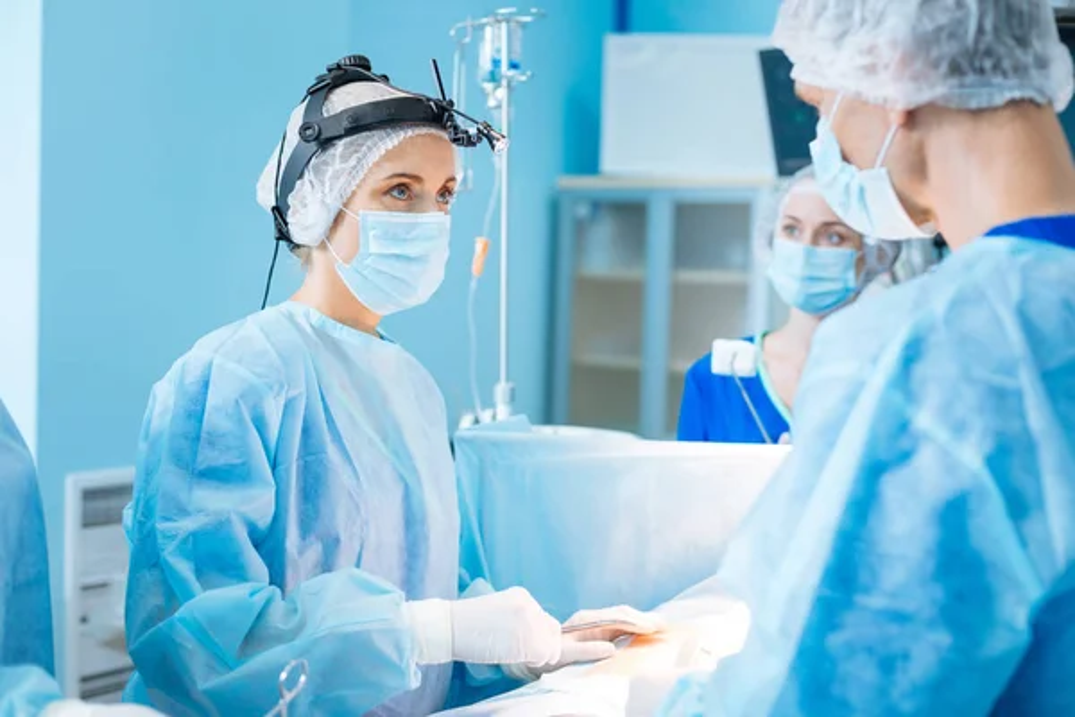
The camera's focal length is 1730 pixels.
(1) Is the width of the shelf unit above 1.8 m? Answer in JSON.
Solution: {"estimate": false}
(2) Next: overall length of the surgical mask located at <862, 187>. (in m) Answer in JSON.
Solution: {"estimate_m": 0.16}
(3) The white latex glove located at <592, 639> or the iv stand located at <504, 104>: which one is farther away from the camera? Answer in JSON.
Solution: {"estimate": "iv stand"}
